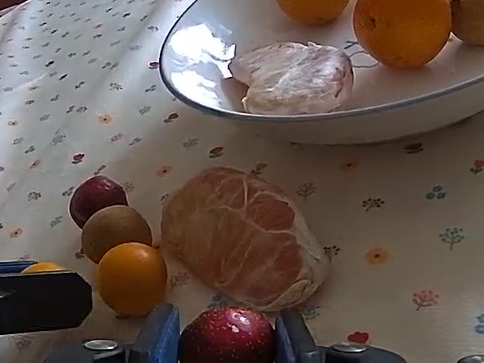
Select the object that is smaller in real life: the pinkish plastic-wrapped fruit at (233, 228) or the little tan-brown round fruit at (474, 10).
little tan-brown round fruit
From the camera's view, compared with the dark red apple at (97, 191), is the little tan-brown round fruit at (474, 10) right or left?
right
Is the pinkish plastic-wrapped fruit at (233, 228) on the right-hand or left-hand side of the little tan-brown round fruit at (474, 10) in this picture?
left
In comparison to the small dark red round fruit at (228, 347), how is the pinkish plastic-wrapped fruit at (233, 228) placed relative to the camera: farther or closer?
farther
To put the small dark red round fruit at (228, 347) where the little tan-brown round fruit at (474, 10) is, should it go right or left in the photo?
right
In terms of distance from the camera, is the little tan-brown round fruit at (474, 10) closer or farther than the small dark red round fruit at (228, 347)?
farther
relative to the camera, is the small dark red round fruit at (228, 347) farther or closer than the dark red apple?
closer
